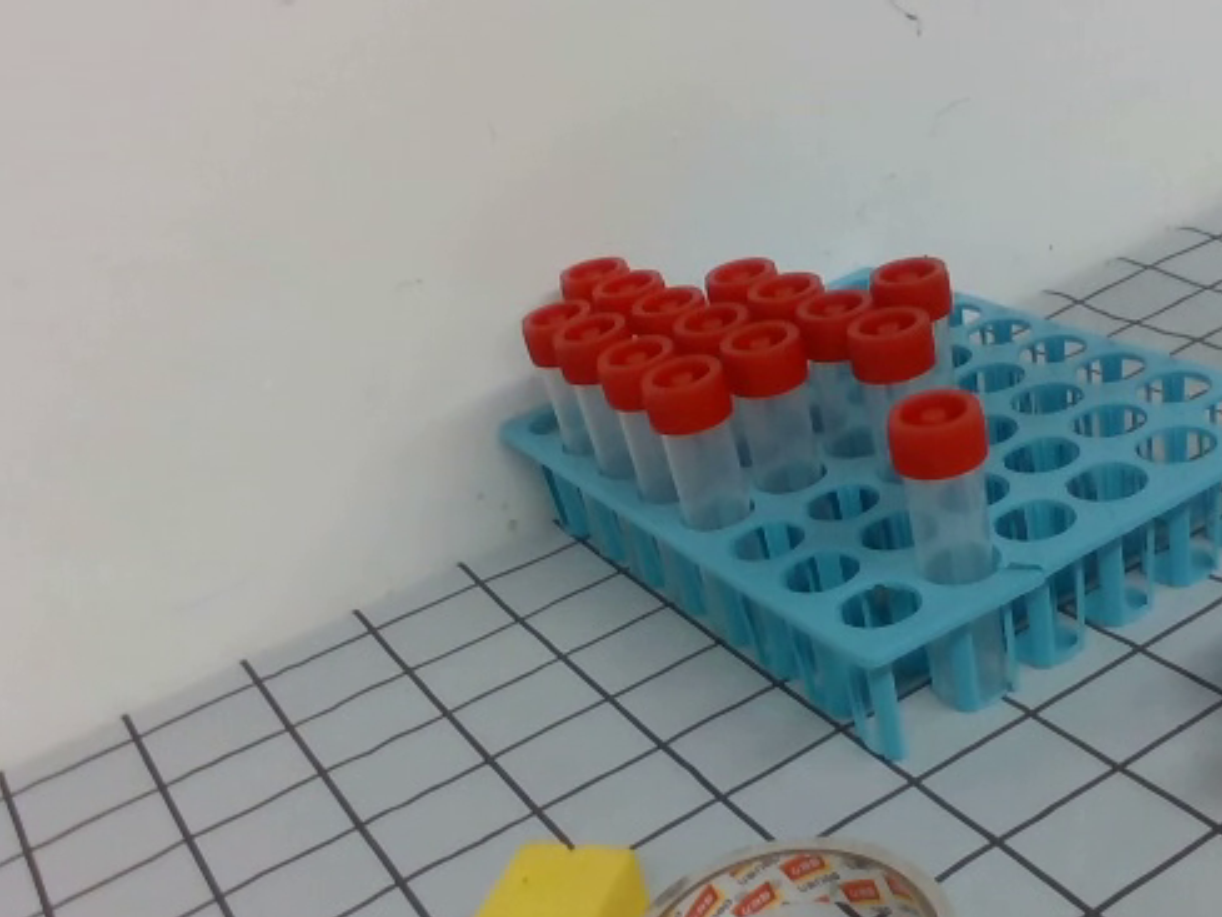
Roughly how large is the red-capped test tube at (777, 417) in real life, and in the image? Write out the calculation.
Physical size ≈ 6.0 cm
Edges: (754, 323), (796, 488)
Apparent size = √((796 - 754)² + (488 - 323)²) = 170 px
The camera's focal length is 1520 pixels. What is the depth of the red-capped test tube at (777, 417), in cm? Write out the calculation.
Depth = focal length × physical size / apparent size = 1520 × 6.0 / 170 = 53.6 cm
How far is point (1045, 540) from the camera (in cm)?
49.4
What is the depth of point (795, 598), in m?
0.493
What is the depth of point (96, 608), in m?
0.573
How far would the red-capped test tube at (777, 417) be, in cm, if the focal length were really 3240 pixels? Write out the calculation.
Depth = focal length × physical size / apparent size = 3240 × 6.0 / 170 = 114.4 cm
